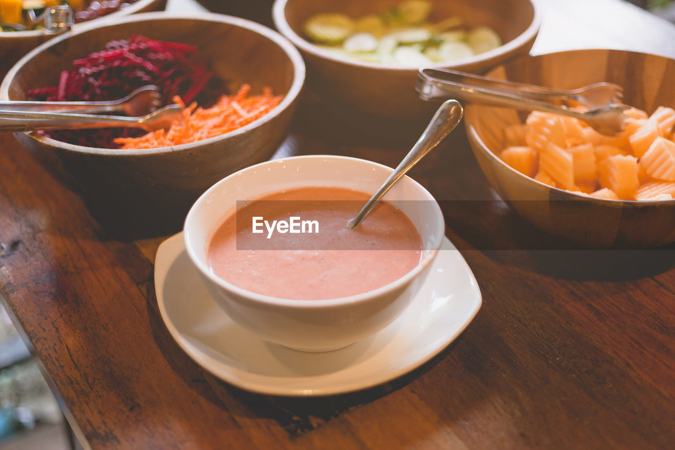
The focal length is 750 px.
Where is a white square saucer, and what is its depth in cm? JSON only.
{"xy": [311, 368], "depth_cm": 37.8}
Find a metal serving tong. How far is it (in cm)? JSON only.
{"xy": [529, 96], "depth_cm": 51.3}
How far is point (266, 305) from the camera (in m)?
0.35
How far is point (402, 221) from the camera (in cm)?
40.8
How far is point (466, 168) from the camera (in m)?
0.52
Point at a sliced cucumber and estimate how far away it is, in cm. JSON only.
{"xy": [329, 28], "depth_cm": 61.2}
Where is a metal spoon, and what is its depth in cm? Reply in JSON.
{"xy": [416, 153], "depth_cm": 41.6}
